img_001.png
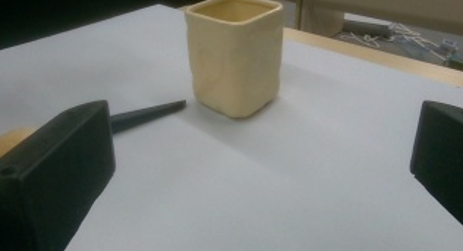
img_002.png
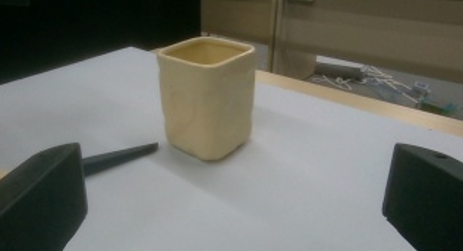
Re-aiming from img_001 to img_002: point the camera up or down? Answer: up
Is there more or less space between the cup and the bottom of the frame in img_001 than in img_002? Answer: more
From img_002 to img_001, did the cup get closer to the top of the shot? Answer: yes
